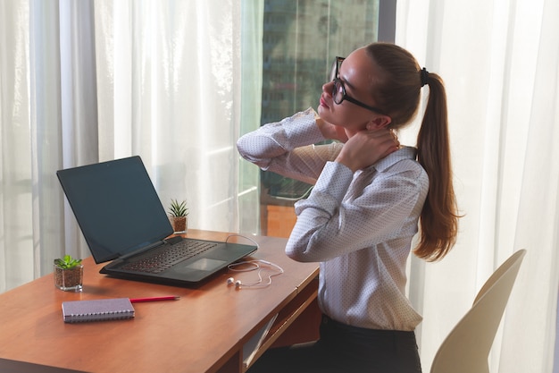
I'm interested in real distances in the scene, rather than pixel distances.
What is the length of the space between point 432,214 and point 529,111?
0.74m

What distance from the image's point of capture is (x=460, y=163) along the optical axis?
2156 millimetres

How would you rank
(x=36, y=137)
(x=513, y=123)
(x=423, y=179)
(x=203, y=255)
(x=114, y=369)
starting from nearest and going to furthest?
(x=114, y=369) → (x=423, y=179) → (x=203, y=255) → (x=513, y=123) → (x=36, y=137)

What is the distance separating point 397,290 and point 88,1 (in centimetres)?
164

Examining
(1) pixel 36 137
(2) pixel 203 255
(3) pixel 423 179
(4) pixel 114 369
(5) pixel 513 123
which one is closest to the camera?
(4) pixel 114 369

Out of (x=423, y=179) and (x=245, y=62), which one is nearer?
(x=423, y=179)

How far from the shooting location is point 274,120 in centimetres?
247

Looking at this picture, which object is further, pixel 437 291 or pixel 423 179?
pixel 437 291

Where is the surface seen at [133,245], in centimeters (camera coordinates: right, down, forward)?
(-37, 15, 173)

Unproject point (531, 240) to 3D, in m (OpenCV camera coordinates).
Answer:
(0.76, 0.16, 2.07)

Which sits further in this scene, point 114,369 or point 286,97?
point 286,97

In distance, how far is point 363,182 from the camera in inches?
60.2

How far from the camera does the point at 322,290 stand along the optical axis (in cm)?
158

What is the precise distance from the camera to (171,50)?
2.45 metres

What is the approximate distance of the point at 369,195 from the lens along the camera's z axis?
142 cm

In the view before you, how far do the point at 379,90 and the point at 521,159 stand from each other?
0.83 m

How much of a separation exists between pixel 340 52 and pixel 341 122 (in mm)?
876

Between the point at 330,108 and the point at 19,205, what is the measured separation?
1567mm

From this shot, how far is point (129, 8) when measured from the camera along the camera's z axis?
247 cm

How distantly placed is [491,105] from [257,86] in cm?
82

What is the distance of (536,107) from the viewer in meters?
2.02

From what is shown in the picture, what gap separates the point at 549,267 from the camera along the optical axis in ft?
6.84

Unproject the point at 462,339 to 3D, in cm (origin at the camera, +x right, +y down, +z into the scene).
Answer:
(31, 26, 117)
